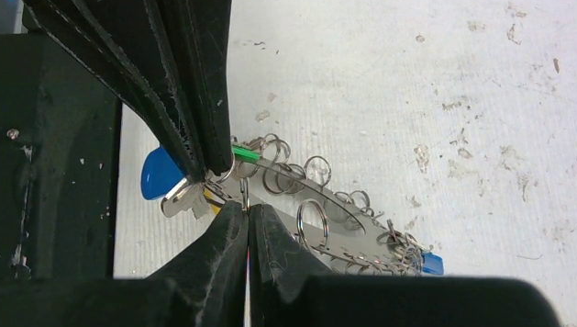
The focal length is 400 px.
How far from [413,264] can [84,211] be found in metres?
0.235

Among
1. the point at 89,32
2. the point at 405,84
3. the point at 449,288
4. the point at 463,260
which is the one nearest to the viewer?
the point at 449,288

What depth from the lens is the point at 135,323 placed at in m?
0.034

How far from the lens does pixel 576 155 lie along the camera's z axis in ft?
1.036

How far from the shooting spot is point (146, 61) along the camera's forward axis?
0.095 meters

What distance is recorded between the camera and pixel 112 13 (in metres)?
0.084

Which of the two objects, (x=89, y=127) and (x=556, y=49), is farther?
(x=556, y=49)

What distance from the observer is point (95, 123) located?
293 millimetres

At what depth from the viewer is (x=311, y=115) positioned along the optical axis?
30.8 cm

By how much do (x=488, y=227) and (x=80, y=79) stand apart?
0.326m

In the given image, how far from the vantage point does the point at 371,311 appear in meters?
0.033

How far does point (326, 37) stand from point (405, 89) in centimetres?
7.6

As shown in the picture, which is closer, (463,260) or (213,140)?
(213,140)

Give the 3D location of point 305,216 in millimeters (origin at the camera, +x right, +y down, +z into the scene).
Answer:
(12, 39, 295)

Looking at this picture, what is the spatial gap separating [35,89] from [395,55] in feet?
0.940

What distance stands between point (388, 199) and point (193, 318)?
0.861 feet

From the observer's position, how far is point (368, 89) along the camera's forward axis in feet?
1.041

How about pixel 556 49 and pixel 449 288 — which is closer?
pixel 449 288

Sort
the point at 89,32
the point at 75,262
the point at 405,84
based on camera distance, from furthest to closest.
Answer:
the point at 405,84 > the point at 75,262 > the point at 89,32

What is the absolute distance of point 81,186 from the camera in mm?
280

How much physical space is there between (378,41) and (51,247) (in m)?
0.293

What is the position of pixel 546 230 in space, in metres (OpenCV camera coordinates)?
(0.184, 0.048, 0.298)

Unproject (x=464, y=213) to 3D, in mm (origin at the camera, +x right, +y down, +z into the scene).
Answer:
(126, 36, 297)
